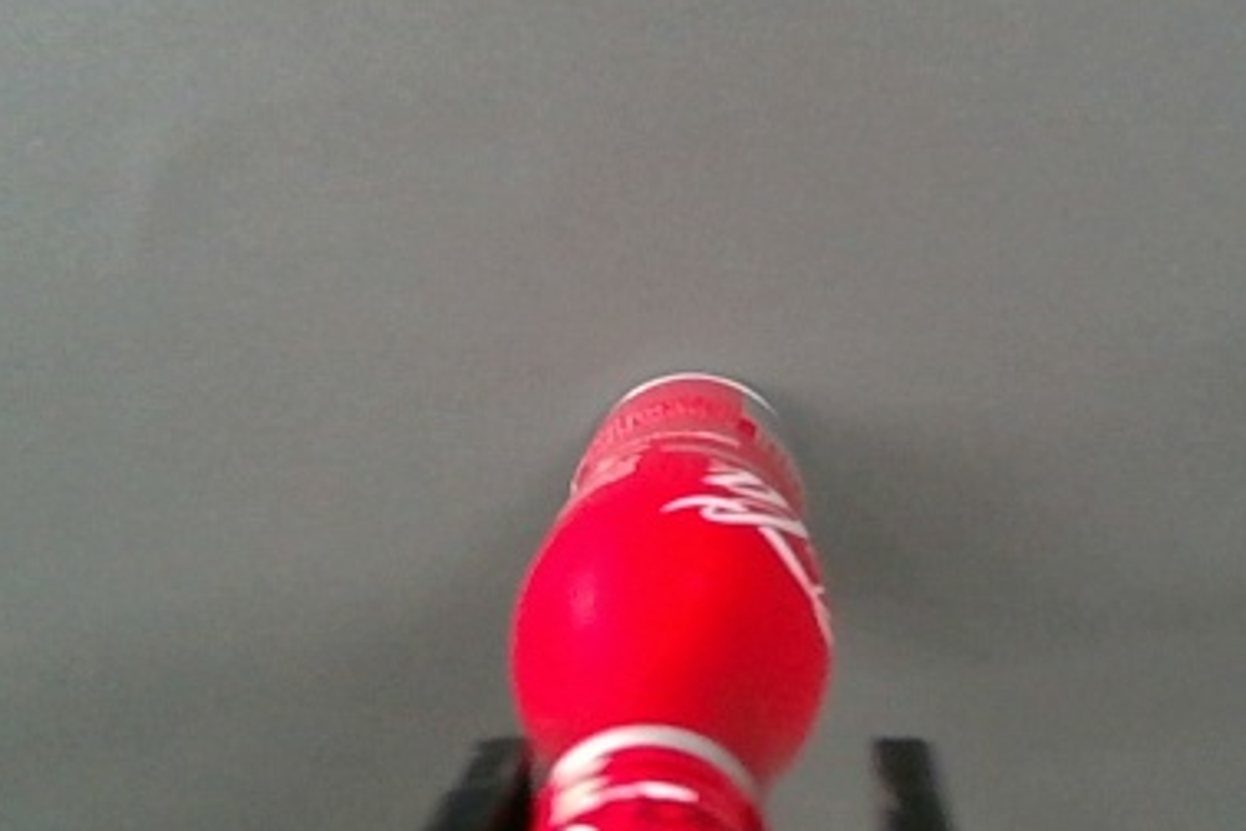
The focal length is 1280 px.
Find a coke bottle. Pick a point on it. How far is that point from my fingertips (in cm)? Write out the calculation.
Where the fingertips would meet: pixel (686, 804), depth ≈ 15.5 cm
Coke bottle: pixel (674, 631), depth ≈ 16.7 cm
Ahead = object depth − fingertip depth = 16.7 − 15.5 = 1.2 cm
Right of the fingertips ≈ -0.2 cm
Down from the fingertips ≈ -1.9 cm
Distance = √(ahead² + right² + down²) = √(1.2² + (-0.2)² + (-1.9)²) = 2.3 cm
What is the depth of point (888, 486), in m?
0.318
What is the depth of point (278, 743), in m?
0.328
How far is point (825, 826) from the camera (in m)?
0.335
